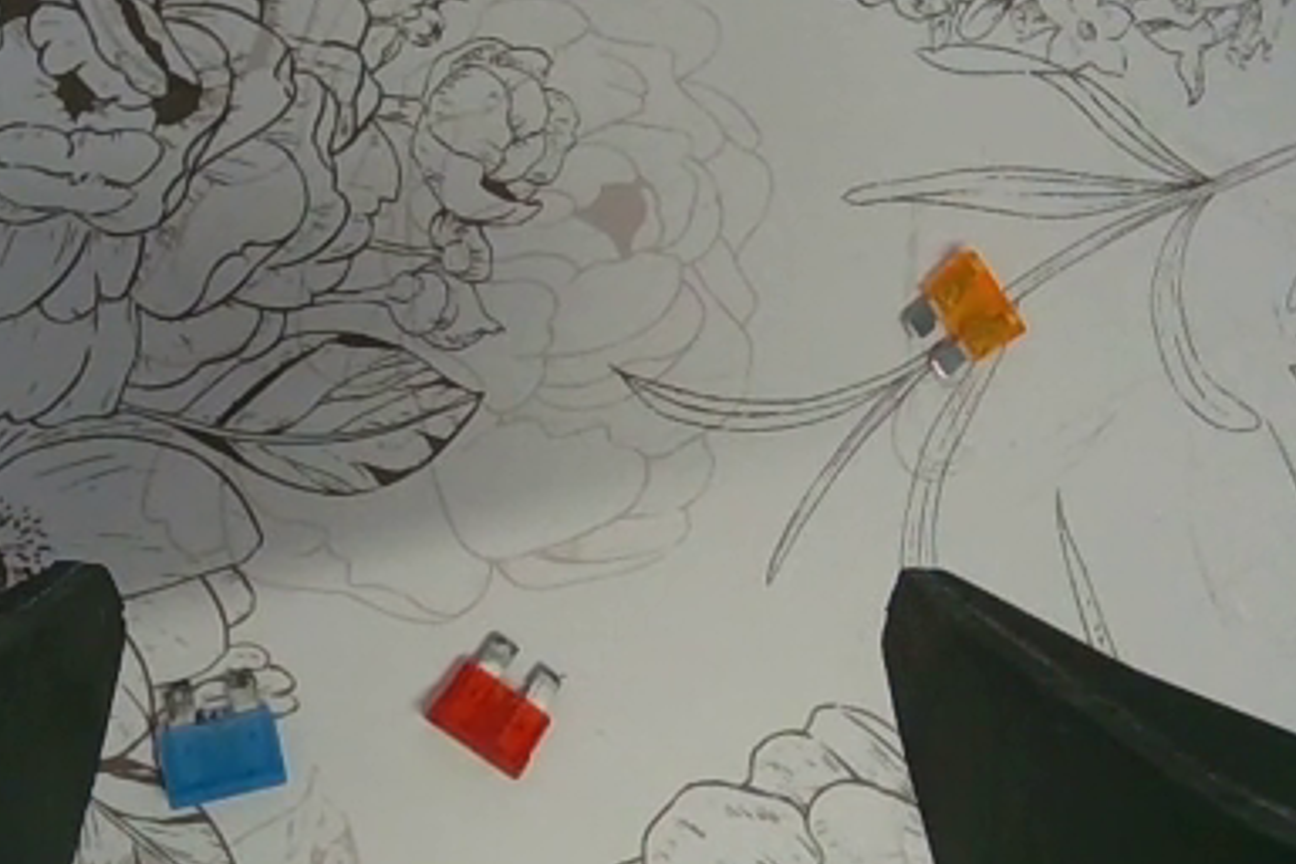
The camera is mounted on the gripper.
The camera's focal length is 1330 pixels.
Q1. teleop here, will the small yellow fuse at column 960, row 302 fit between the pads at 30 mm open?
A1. Yes.

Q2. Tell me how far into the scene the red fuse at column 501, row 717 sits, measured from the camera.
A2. ~227 mm.

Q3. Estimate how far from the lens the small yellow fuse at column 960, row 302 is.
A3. ~252 mm.

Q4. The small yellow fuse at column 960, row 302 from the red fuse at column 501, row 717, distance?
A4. ~117 mm.

